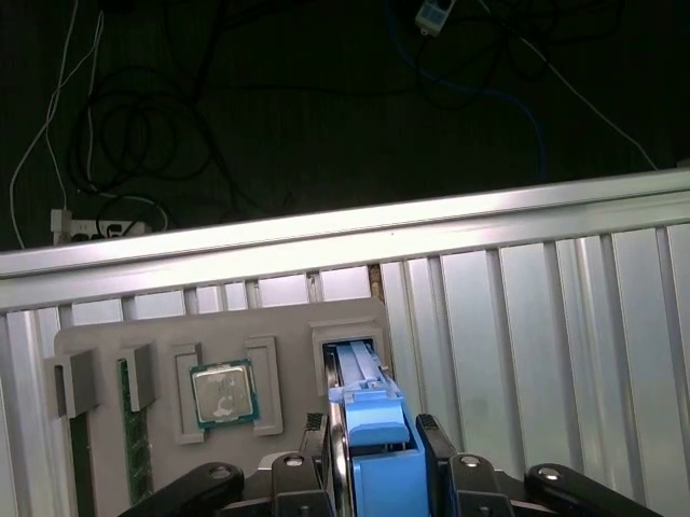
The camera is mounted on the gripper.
Estimate how far from the lens the surface at (82, 326) is. (in centimetres) 26.3 cm
Please tell me the depth of the memory stick located at (130, 425) as seen from the camera. (in centimetres) 24.2 cm
what is distance of the disk located at (372, 430) to the camera
(in centimetres) 11.8 cm
Can you estimate how far the memory stick located at (130, 425) is from the grey parts tray located at (216, 329), in centimetres? 7.1 cm
